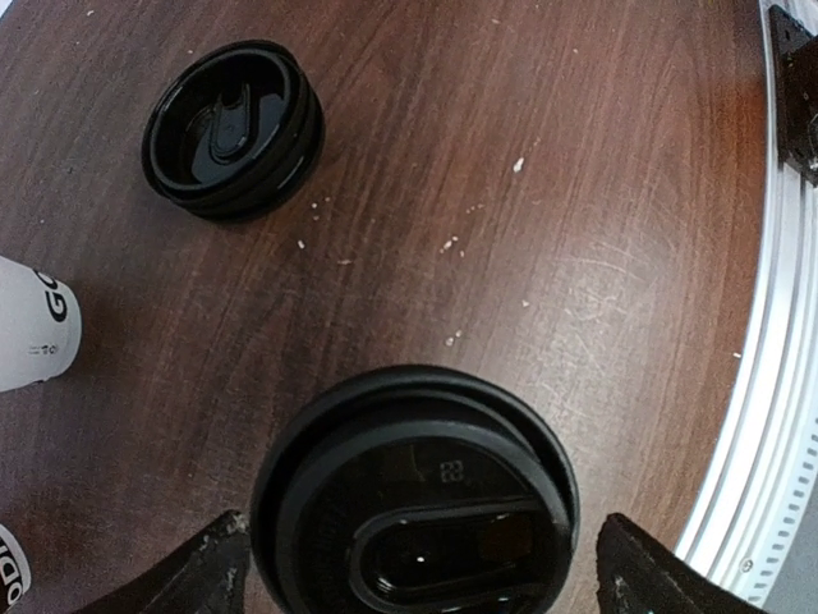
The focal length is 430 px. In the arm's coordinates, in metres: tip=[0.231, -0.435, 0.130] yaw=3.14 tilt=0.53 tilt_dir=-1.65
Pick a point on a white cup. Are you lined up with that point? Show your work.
White cup: at (44, 358)
Spot straight below the gripper: (424, 543)
Error right in the picture ≈ -0.200 m
Error up in the picture ≈ 0.040 m
Picture right, in the arm's axes = (cos(yaw), sin(yaw)) = (cos(3.14), sin(3.14)) = (-1.000, 0.002)
Picture up, in the arm's axes = (-sin(yaw), cos(yaw)) = (-0.002, -1.000)
Move = error right · picture right + error up · picture up = -0.200 · (-1.000, 0.002) + 0.040 · (-0.002, -1.000) = (0.200, -0.040) m
Target = tip + move = (0.231, -0.435) + (0.200, -0.040) = (0.431, -0.475) m
Distance to move = √(0.200² + (-0.040)²) = 0.204 m
Lined up (within 0.02 m)? 0.204 ≥ 0.02, so no
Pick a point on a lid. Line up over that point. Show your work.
Lid: at (234, 133)
Spot straight below the gripper: (424, 543)
Error right in the picture ≈ -0.089 m
Error up in the picture ≈ 0.152 m
Picture right, in the arm's axes = (cos(yaw), sin(yaw)) = (cos(3.14), sin(3.14)) = (-1.000, 0.002)
Picture up, in the arm's axes = (-sin(yaw), cos(yaw)) = (-0.002, -1.000)
Move = error right · picture right + error up · picture up = -0.089 · (-1.000, 0.002) + 0.152 · (-0.002, -1.000) = (0.089, -0.152) m
Target = tip + move = (0.231, -0.435) + (0.089, -0.152) = (0.320, -0.587) m
Distance to move = √(0.089² + (-0.152)²) = 0.176 m
Lined up already (within 0.02 m)? 0.176 ≥ 0.02, so no
